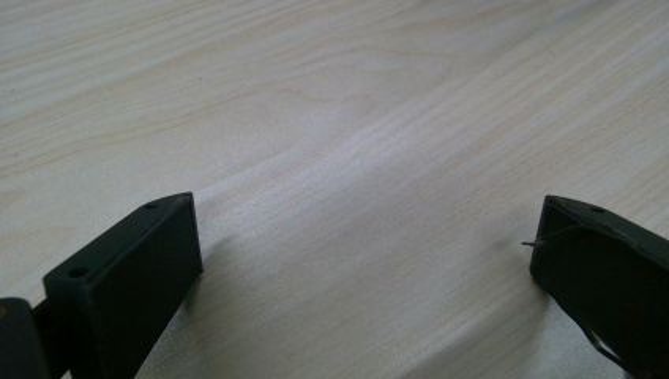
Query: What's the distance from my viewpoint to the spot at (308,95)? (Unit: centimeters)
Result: approx. 12.8 centimeters
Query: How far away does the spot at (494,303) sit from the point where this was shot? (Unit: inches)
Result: approx. 3.8 inches
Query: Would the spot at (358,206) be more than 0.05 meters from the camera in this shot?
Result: yes
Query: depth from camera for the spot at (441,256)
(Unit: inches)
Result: approx. 4.1 inches
